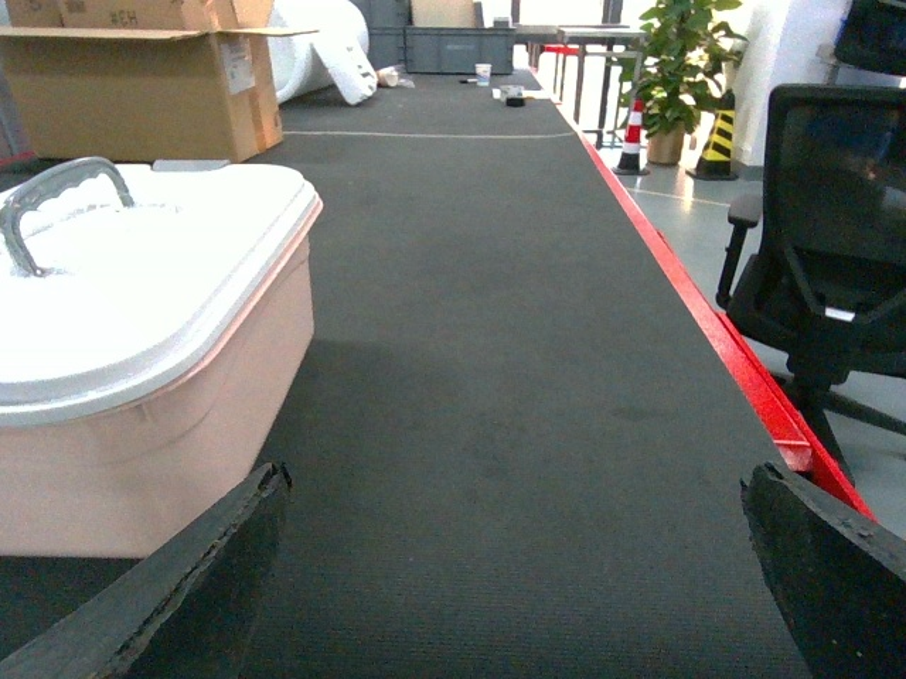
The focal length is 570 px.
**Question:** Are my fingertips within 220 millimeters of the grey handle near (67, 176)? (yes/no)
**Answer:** no

